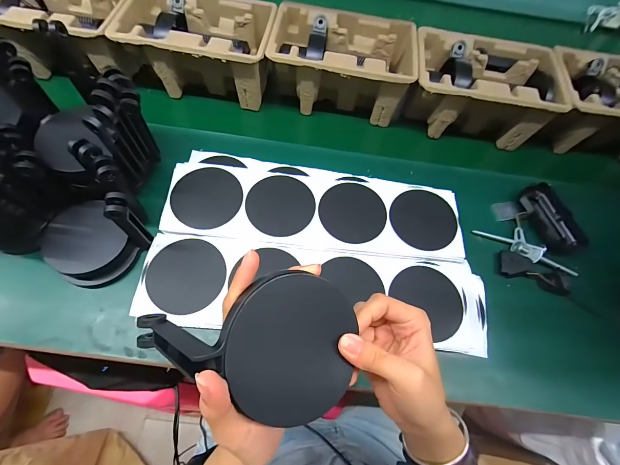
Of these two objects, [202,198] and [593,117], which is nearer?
[202,198]

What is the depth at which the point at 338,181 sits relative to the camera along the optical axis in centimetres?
45.4

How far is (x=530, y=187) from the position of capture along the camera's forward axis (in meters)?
0.472

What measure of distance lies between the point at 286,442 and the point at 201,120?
0.535 metres

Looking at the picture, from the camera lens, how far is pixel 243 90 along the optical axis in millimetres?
498

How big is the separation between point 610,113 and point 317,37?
1.441 feet

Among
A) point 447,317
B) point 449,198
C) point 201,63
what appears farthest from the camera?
point 201,63

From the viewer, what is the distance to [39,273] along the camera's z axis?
384 mm

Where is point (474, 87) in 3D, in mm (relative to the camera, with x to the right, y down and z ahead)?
(245, -216, 456)

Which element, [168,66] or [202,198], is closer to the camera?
[202,198]

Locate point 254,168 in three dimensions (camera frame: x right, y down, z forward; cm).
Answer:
(-8.4, -9.8, 46.5)

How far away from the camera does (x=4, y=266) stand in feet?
1.255

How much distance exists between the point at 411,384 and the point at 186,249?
11.95 inches

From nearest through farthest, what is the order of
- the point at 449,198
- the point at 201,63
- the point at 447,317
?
the point at 447,317
the point at 449,198
the point at 201,63

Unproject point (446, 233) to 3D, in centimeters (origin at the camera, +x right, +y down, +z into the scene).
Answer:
(19.0, 0.1, 42.7)

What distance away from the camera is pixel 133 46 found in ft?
1.484

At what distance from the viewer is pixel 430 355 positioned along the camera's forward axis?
236mm

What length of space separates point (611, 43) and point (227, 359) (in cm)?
114.6

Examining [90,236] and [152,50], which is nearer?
[90,236]

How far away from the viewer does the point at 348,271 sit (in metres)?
0.399

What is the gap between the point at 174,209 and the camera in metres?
0.410

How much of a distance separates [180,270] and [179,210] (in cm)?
8.3

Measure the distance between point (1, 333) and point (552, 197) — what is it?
0.757m
